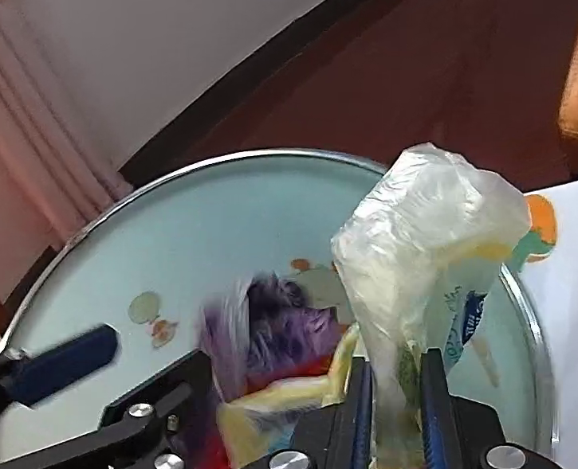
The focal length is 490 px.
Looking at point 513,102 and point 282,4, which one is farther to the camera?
point 282,4

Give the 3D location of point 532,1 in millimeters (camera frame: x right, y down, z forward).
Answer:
(838, -859, 1474)

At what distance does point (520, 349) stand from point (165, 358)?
7.83 inches

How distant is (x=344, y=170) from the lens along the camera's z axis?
0.657 feet

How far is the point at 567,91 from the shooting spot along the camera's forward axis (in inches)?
24.52

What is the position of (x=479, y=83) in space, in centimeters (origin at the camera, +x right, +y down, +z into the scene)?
(50.8, -42.2, 123.2)

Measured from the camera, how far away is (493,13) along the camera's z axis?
1.482 metres

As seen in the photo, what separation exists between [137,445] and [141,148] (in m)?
1.144

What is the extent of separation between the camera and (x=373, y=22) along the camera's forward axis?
63.41 inches

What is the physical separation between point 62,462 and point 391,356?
3.40 inches

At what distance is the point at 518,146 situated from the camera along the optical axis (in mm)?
1035

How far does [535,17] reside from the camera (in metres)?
1.399

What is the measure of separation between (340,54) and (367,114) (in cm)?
36.0

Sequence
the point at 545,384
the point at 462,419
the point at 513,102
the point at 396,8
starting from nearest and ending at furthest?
the point at 462,419 → the point at 545,384 → the point at 513,102 → the point at 396,8

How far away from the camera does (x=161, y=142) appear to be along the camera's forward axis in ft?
3.989

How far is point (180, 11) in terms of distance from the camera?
1.127 meters

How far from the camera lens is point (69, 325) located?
0.713ft

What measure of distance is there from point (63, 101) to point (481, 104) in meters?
0.984

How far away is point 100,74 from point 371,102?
70.8 centimetres

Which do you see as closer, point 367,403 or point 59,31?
point 367,403

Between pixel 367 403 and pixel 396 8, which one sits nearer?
pixel 367 403

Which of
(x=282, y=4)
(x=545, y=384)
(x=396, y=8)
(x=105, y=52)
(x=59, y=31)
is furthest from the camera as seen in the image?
(x=396, y=8)

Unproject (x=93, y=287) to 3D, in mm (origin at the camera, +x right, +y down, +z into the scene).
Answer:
(-96, 25, 226)
